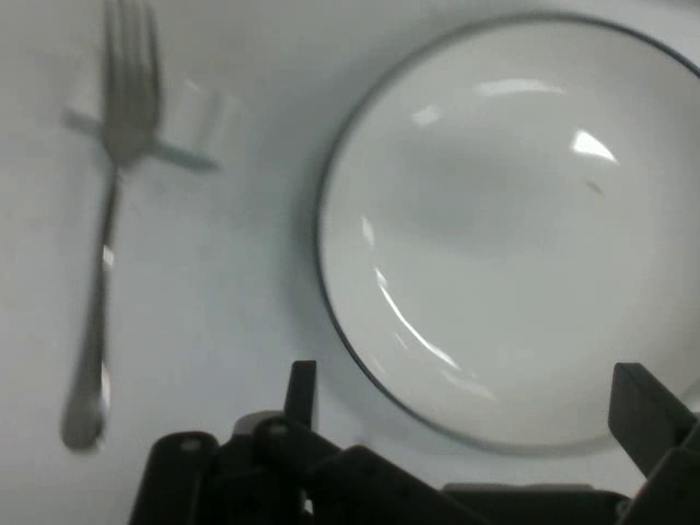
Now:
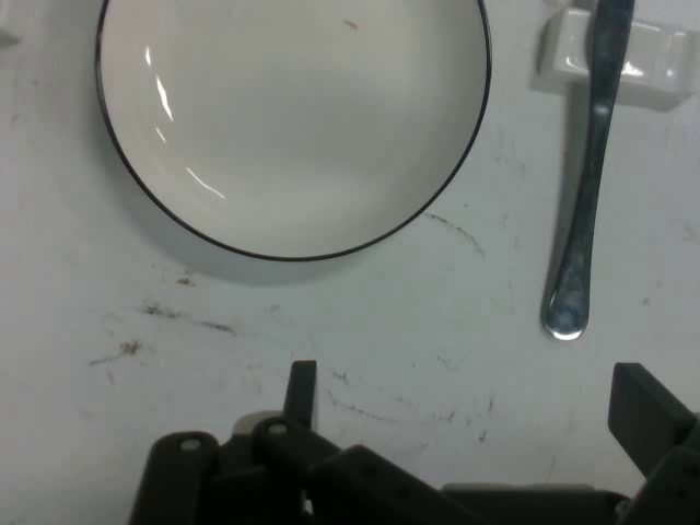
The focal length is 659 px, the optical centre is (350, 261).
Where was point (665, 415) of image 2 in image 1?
on the gripper
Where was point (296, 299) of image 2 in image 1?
[491, 468]
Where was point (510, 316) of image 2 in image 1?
out of view
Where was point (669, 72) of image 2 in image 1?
out of view
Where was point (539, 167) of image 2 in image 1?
out of view
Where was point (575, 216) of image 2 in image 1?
out of view
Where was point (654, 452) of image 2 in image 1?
on the gripper
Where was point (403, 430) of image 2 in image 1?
out of view
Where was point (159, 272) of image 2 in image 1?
[339, 419]
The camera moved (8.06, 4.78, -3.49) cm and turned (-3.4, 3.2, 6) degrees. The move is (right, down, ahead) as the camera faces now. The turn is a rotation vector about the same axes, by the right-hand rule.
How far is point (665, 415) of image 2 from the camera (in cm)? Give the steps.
Match in image 1: it moves with the camera, so can't triangulate
Depth ~ 14.0 cm
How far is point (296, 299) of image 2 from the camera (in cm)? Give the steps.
Match in image 1: (491, 468)
Lens distortion: small
Corrected for the turn = (491, 468) rotated by (3.4, -3.2, -6) degrees = (469, 410)
Shift in x = 469 - 296 = 173 px
Pixels from centre = 469 - 350 = 119 px
Depth = (focal length * move right - pixels from centre * move ahead) / shift = (659 * 8.06 - 119 * (-3.49)) / 173 = (5311.54 - (-415.31)) / 173 = 5726.85 / 173 = 33.1 cm
